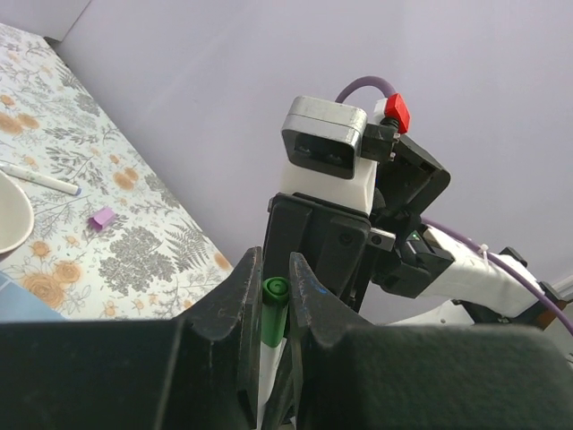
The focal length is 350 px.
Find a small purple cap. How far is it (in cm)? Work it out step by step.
Position in the image: (104, 217)
Opposite edges: (93, 227), (111, 210)
Span in pixels = √((111 − 93)² + (227 − 210)²) = 25 px
Real span ≈ 3.6 cm
Distance from the camera = focal length × real span ÷ span in pixels = 350 × 3.6 ÷ 25 = 50.4 cm
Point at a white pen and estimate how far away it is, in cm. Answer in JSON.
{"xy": [50, 183], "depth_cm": 45.9}
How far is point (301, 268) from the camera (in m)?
0.12
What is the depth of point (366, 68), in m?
0.65
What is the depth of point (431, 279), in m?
0.32
